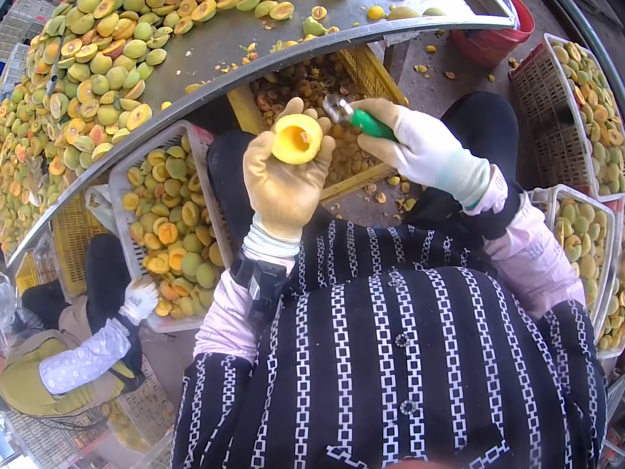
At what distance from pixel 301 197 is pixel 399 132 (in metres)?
0.131

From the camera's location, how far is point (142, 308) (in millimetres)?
623

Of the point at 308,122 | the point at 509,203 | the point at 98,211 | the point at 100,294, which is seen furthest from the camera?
the point at 98,211

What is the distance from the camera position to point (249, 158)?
0.260 meters

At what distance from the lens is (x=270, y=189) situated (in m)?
0.272

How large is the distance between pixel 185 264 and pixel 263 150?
502 millimetres

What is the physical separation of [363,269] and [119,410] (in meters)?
1.406

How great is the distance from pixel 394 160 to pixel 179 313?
0.731m

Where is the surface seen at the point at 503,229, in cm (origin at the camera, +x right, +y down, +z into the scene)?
(19.4, -0.7, 21.6)

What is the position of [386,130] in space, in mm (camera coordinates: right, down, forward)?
(76, -104, 242)

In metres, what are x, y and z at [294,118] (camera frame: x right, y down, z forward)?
(-0.017, -0.126, 0.267)

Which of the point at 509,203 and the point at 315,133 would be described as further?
the point at 315,133

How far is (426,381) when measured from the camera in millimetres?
158

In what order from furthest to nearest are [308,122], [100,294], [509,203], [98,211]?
[98,211]
[100,294]
[308,122]
[509,203]

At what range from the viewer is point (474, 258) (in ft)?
1.107

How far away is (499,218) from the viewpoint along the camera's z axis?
0.214 metres

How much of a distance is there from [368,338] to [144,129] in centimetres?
51.8

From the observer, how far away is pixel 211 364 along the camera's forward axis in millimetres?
242

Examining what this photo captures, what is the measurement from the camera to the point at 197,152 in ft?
1.873

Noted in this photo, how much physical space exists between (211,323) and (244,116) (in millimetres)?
476

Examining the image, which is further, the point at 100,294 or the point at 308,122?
the point at 100,294

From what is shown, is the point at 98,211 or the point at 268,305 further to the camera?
the point at 98,211

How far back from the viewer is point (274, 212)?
282mm
